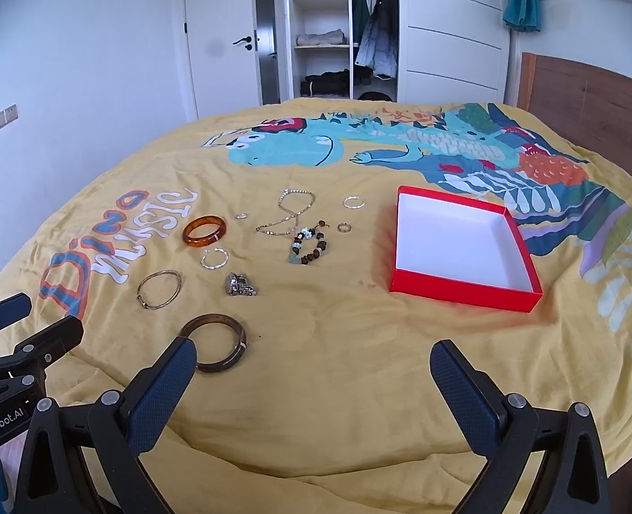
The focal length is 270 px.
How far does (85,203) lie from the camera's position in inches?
22.37

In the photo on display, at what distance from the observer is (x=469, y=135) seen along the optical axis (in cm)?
83.5

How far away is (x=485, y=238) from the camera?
38.8 cm

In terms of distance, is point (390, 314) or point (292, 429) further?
point (390, 314)

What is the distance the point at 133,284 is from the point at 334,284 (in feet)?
0.916

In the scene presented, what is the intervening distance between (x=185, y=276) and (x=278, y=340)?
16.7 cm

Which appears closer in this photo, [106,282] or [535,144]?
[106,282]

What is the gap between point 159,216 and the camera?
46.5 centimetres

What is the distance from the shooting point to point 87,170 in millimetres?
1219

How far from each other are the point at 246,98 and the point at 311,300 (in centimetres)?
201.5

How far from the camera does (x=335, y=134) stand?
30.61 inches

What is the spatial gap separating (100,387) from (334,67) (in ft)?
6.831

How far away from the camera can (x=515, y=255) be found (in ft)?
1.103

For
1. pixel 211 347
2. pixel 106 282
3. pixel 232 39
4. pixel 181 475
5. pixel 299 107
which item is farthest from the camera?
pixel 232 39

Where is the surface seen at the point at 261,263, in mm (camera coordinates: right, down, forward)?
(-72, 9, 359)

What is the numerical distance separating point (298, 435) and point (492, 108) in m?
1.315

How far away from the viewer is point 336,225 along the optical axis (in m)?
0.424

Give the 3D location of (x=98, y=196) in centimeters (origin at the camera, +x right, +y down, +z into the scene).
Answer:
(-61.5, -17.4, 58.5)

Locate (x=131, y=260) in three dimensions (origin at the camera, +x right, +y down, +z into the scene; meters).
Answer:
(-0.287, 0.005, 0.359)

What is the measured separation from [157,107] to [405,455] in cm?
251.7

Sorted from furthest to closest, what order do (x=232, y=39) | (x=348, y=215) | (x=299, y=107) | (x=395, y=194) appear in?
(x=232, y=39), (x=299, y=107), (x=395, y=194), (x=348, y=215)

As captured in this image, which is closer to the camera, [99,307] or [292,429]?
[292,429]

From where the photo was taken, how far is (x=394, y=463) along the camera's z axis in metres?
0.174
